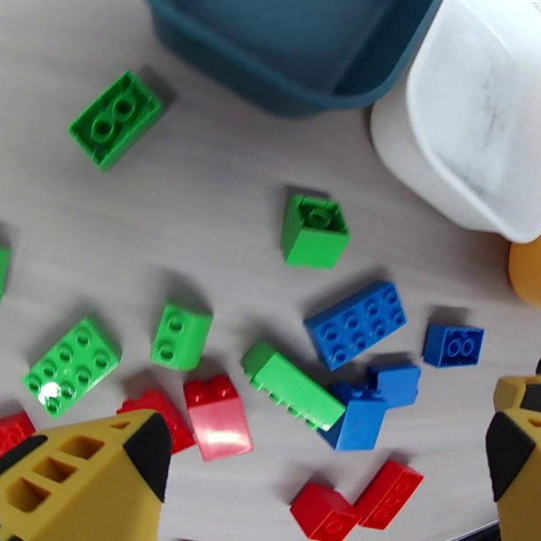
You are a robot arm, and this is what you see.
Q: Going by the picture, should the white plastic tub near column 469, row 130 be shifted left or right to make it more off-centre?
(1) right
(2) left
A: (1)
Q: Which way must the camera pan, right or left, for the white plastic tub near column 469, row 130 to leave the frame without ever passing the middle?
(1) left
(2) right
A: (1)
